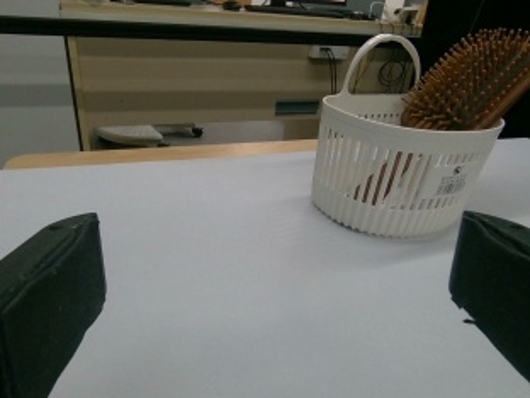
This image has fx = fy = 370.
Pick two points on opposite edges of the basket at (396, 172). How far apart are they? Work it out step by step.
Physical size ~ 15.2 cm
Edge pixels: (325, 97), (465, 198)
Size in pixels = sqrt((465 - 325)**2 + (198 - 97)**2) = 173 px
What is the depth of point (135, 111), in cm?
142.7
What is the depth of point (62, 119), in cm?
131.5
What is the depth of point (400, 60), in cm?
169.3
